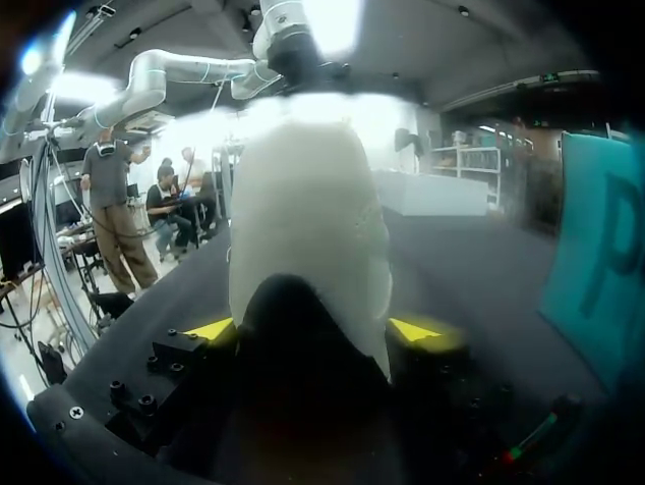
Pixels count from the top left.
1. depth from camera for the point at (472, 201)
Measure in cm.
About 47.6cm.
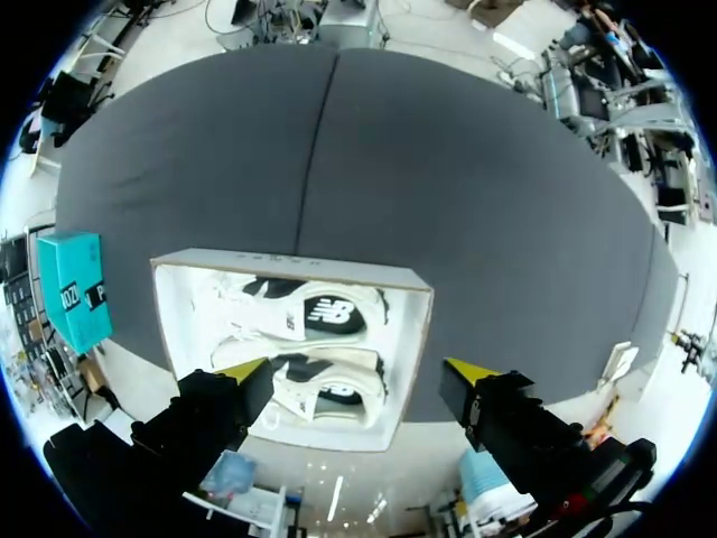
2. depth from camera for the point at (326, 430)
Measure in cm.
About 30.2cm.
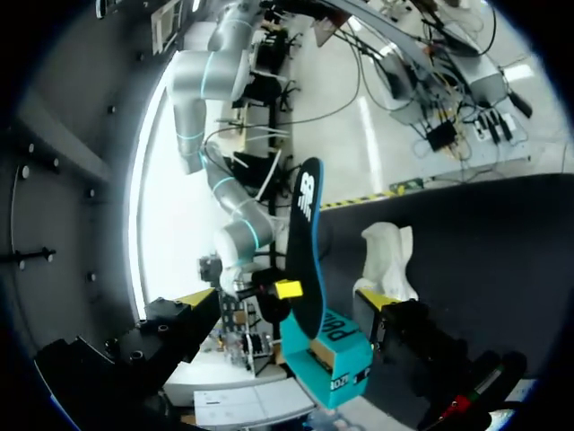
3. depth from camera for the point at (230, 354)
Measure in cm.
About 277.1cm.
